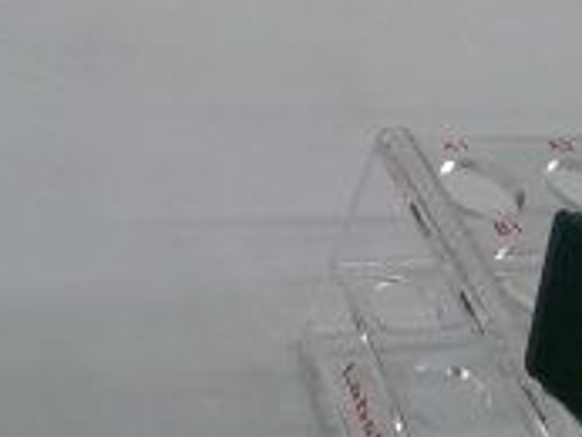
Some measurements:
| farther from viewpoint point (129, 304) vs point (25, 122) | point (25, 122) |
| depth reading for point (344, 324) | 0.213 meters |
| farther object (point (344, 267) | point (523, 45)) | point (523, 45) |
